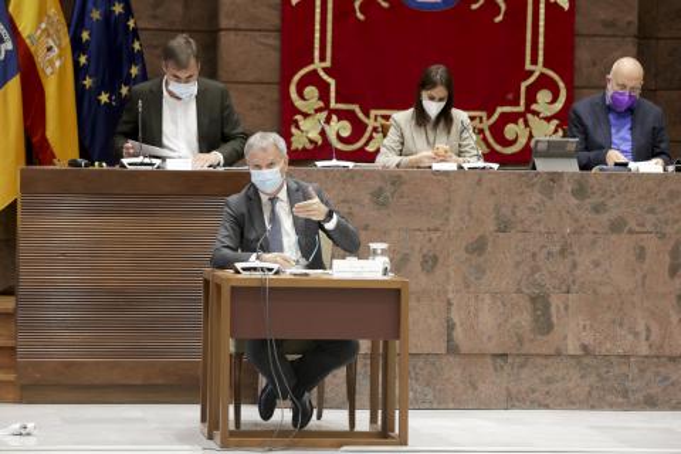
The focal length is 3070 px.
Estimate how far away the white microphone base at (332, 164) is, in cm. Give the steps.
Edge pixels: (314, 163), (354, 164)
Actual span ≈ 18.8 cm
Span in pixels = √((354 - 314)² + (164 - 163)²) = 40 px
Depth = focal length · actual span / span in pixels = 3070 · 18.8 / 40 = 1442.9 cm
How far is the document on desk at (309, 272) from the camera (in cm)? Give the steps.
Edge pixels: (283, 271), (330, 273)
Actual span ≈ 17.7 cm
Span in pixels = √((330 - 283)² + (273 - 271)²) = 47 px
Depth = focal length · actual span / span in pixels = 3070 · 17.7 / 47 = 1156.1 cm
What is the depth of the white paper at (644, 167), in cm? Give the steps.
Edge pixels: (628, 166), (663, 166)
Actual span ≈ 17.0 cm
Span in pixels = 663 - 628 = 35 px
Depth = focal length · actual span / span in pixels = 3070 · 17.0 / 35 = 1491.1 cm
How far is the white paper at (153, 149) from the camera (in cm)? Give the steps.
Edge pixels: (127, 143), (185, 157)
Actual span ≈ 28.5 cm
Span in pixels = √((185 - 127)² + (157 - 143)²) = 60 px
Depth = focal length · actual span / span in pixels = 3070 · 28.5 / 60 = 1458.2 cm
